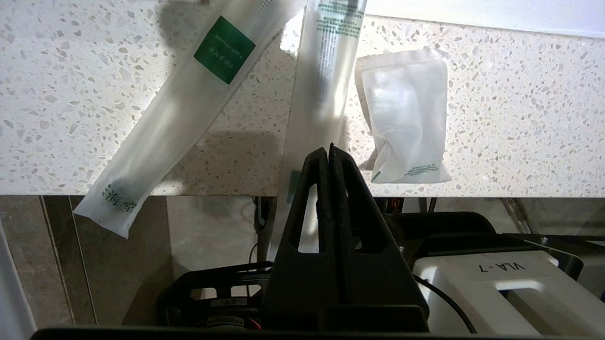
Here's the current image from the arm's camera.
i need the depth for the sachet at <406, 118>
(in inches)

Roughly 7.7 inches.

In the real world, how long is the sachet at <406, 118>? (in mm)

Probably 86 millimeters.

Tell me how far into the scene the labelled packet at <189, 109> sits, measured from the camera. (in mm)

It's 182 millimeters away.

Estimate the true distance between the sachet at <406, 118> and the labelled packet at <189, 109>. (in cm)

13.4 centimeters or so.

